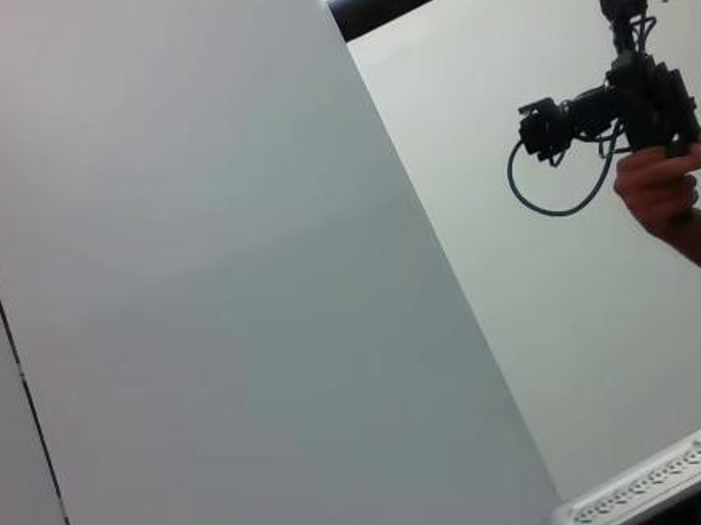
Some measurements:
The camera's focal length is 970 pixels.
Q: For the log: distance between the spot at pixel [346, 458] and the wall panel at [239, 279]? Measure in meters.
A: Roughly 0.199 m.
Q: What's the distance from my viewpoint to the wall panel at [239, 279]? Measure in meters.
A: 0.935 m.
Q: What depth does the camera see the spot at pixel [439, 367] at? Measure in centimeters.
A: The depth is 88.1 cm.
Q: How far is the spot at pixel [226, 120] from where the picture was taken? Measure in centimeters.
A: Estimated at 96.8 cm.
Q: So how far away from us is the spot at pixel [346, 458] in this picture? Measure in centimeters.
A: I'd say 88.1 cm.
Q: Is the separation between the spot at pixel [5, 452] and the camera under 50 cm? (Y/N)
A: N
